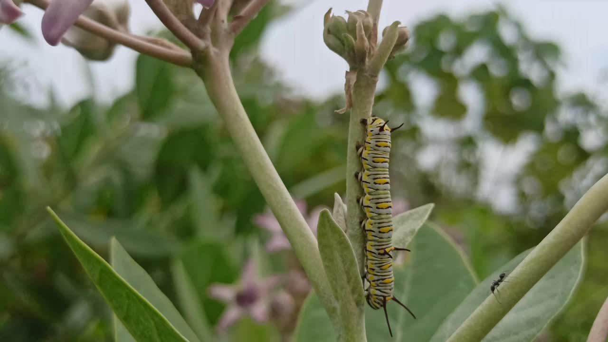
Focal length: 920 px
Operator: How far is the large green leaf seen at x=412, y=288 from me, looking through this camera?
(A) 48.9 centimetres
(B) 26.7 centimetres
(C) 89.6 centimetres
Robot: (B) 26.7 centimetres
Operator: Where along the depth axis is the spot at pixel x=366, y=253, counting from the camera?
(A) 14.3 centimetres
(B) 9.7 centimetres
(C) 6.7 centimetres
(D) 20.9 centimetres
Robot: (D) 20.9 centimetres
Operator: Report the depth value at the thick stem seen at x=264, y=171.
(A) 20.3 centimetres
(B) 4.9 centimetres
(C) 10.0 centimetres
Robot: (A) 20.3 centimetres
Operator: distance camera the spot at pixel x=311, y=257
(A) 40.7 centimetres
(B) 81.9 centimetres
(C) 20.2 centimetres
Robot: (C) 20.2 centimetres
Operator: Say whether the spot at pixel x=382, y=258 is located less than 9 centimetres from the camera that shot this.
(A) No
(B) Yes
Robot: (A) No
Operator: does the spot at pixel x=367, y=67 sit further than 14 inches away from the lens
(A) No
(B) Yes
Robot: (A) No
